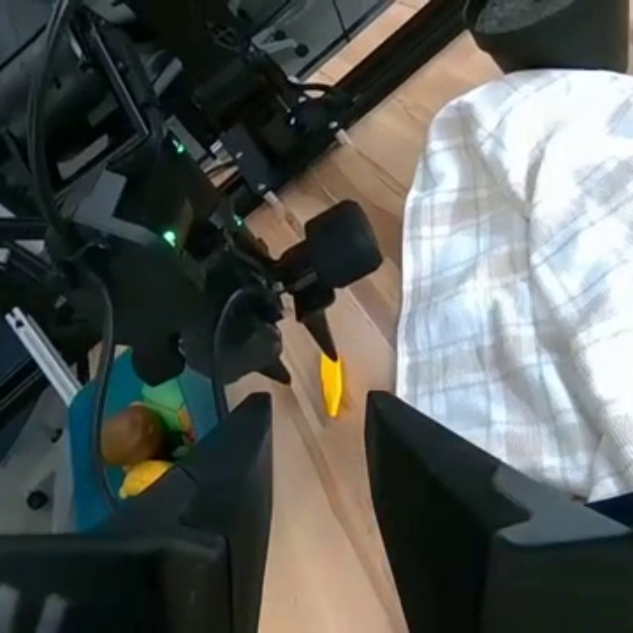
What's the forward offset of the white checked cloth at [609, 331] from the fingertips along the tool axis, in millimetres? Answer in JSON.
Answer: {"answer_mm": 211}
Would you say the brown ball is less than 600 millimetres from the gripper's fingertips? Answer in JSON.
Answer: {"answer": true}
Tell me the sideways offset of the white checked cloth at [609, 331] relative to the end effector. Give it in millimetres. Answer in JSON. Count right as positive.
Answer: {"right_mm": 187}
